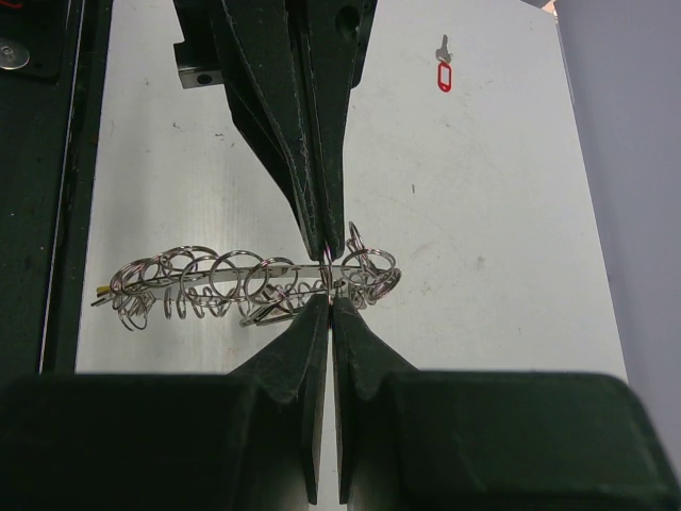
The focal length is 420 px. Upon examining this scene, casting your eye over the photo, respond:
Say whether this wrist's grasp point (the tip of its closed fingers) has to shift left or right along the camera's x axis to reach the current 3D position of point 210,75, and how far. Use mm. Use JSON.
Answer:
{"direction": "left", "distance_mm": 49}

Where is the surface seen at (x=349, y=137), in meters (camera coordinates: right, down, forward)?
(0.013, -0.138, 0.498)

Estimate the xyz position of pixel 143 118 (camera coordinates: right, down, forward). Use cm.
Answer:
(-18.8, -13.1, 40.2)

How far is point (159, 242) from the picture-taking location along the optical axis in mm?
380

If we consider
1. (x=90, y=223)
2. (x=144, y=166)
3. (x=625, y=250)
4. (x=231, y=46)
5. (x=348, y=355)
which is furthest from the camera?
(x=625, y=250)

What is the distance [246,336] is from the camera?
0.392 m

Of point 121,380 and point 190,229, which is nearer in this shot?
point 121,380

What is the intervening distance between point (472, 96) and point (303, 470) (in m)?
0.636

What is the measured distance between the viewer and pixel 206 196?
409 millimetres

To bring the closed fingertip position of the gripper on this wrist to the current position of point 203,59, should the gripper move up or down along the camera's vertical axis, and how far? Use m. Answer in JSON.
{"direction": "up", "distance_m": 0.097}

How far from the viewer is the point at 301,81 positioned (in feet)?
0.431

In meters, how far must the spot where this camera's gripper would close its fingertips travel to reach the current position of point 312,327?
0.039

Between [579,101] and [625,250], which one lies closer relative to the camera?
[625,250]

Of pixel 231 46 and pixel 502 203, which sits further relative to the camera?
pixel 502 203

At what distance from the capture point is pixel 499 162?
0.598 m

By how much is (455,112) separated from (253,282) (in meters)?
0.508

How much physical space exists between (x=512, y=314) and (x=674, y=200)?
0.954 ft

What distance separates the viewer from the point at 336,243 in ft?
0.487

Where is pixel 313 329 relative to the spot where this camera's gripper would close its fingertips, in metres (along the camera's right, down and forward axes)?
(-0.004, 0.001, -0.040)

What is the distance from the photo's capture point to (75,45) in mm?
388

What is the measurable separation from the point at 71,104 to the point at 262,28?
1.138 feet

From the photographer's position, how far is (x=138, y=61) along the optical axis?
414 mm

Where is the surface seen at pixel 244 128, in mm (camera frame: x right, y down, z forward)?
(-39, -52, 172)

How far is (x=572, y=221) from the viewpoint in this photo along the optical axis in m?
0.636

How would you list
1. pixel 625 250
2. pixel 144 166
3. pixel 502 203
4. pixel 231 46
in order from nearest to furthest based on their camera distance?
pixel 231 46 → pixel 144 166 → pixel 502 203 → pixel 625 250

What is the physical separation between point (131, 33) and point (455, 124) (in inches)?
16.05

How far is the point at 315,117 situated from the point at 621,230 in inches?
26.49
